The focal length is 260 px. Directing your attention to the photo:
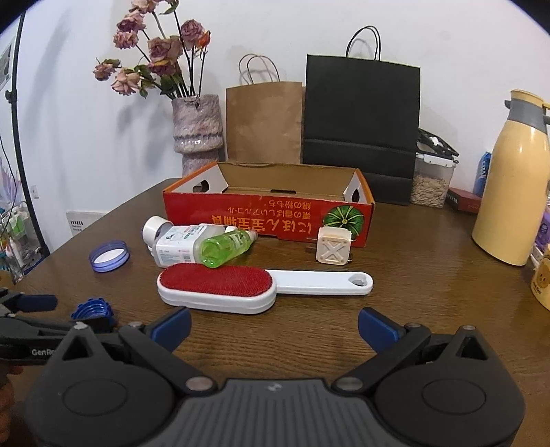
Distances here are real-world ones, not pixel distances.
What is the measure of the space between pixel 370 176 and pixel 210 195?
35.9 centimetres

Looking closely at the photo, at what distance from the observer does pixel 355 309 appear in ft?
0.865

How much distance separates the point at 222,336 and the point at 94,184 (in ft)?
3.428

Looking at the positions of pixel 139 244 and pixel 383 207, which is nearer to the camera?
pixel 139 244

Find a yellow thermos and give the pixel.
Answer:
[512,193]

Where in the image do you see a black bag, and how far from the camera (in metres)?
(361,113), 0.476 metres

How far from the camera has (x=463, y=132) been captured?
50.8 cm

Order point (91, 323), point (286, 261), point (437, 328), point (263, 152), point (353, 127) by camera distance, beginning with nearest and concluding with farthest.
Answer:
point (91, 323) < point (437, 328) < point (286, 261) < point (353, 127) < point (263, 152)

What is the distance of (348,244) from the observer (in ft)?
1.039

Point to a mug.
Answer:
(541, 279)

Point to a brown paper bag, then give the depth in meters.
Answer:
(265, 120), 0.570 meters

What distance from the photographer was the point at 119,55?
572 millimetres

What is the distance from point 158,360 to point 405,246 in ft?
1.319

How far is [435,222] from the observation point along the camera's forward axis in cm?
46.0

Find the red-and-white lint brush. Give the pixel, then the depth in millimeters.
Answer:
(217,285), 254 millimeters

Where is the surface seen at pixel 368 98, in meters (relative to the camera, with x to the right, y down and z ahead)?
(0.199, -0.323, 0.454)

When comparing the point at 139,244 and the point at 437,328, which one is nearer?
the point at 437,328

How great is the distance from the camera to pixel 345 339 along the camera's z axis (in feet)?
0.749

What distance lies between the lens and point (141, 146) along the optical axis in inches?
29.52

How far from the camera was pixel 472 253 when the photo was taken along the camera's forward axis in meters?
0.358

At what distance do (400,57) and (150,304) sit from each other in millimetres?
748

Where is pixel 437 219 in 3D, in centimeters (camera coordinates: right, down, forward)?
(35.5, -6.4, 47.6)
